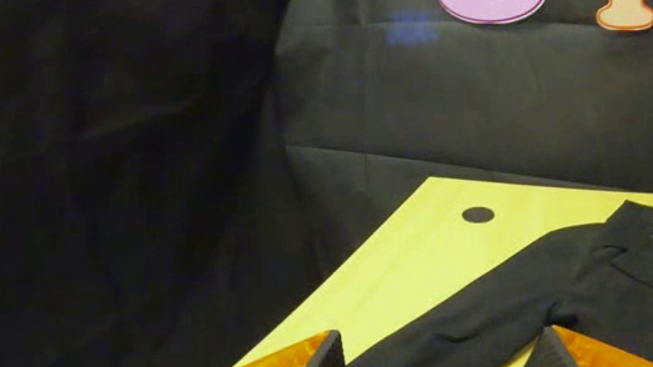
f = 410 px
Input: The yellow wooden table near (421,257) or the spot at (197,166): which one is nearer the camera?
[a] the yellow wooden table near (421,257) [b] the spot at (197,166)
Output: [a] the yellow wooden table near (421,257)
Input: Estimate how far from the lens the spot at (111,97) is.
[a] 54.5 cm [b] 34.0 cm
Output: [a] 54.5 cm
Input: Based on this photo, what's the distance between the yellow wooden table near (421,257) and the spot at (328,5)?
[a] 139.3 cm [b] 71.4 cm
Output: [b] 71.4 cm
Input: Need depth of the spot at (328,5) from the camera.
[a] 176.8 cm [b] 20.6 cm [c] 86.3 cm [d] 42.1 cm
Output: [c] 86.3 cm
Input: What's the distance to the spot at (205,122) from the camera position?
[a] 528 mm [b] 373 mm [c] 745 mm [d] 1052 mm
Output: [c] 745 mm
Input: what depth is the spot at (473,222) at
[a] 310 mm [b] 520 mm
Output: [b] 520 mm
